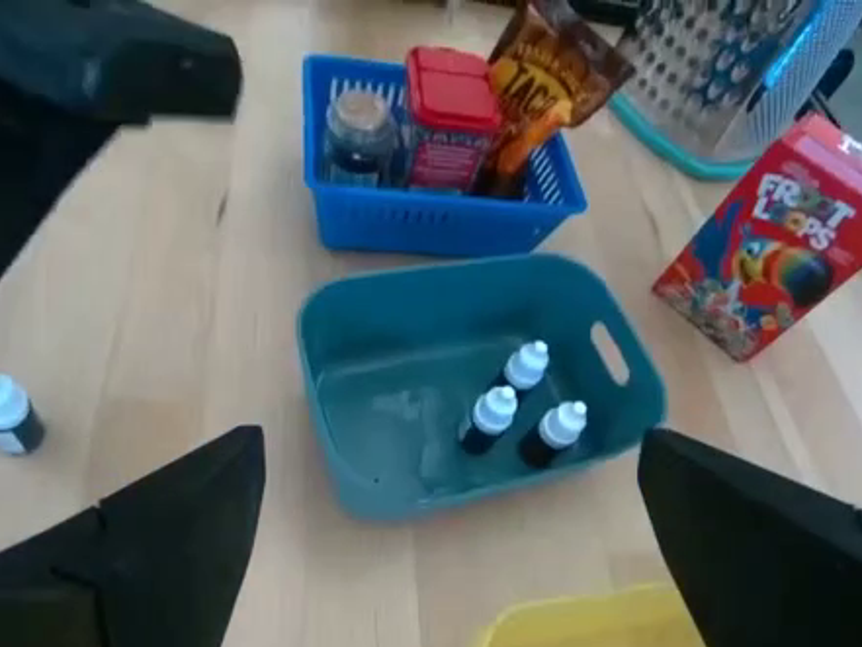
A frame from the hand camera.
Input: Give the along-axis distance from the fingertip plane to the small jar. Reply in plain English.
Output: In the pointing direction, the distance still to close between the jaws and the small jar is 26.6 centimeters.
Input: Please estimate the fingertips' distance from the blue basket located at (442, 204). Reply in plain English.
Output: Straight-line range from the fingertips to the blue basket: 23.7 centimeters.
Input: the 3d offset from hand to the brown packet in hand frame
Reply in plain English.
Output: The three-part move needed to put the fingertips on the brown packet is 6.9 centimeters right, 7.1 centimeters up and 28.2 centimeters forward.
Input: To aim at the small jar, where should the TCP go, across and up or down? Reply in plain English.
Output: The horizontal and vertical correction to target the small jar is 3.3 centimeters left and 4.3 centimeters up.
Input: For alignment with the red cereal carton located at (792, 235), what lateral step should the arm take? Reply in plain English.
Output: The lateral shift required before the jaws line up with the red cereal carton is 19.1 centimeters right.
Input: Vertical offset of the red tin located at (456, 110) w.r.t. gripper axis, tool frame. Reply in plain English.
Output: According to the wrist camera, the red tin sits relative to the claw's center line at 5.5 centimeters up.
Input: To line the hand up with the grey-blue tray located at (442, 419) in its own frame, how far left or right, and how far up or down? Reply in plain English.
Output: To line the gripper up with the grey-blue tray located at (442, 419) in its own frame, it should move 1.1 centimeters right and 9.0 centimeters down.
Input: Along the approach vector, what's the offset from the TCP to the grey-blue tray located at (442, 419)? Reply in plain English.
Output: Moving straight along its axis, the tool tip reaches the level of the grey-blue tray after 19.0 centimeters.
